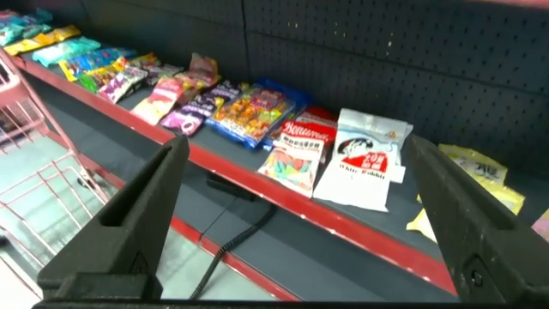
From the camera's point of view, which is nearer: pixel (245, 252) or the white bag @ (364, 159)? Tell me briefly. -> It's the white bag @ (364, 159).
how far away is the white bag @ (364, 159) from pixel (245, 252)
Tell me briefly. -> About 53.1 cm, straight-line.
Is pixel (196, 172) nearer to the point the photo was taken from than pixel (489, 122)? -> No.
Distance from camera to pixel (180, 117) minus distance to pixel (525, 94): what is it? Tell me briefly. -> Approximately 21.0 cm.
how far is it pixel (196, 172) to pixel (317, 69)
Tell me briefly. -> Roughly 66.3 cm.
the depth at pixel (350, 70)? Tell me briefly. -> Somewhere near 66.8 cm.
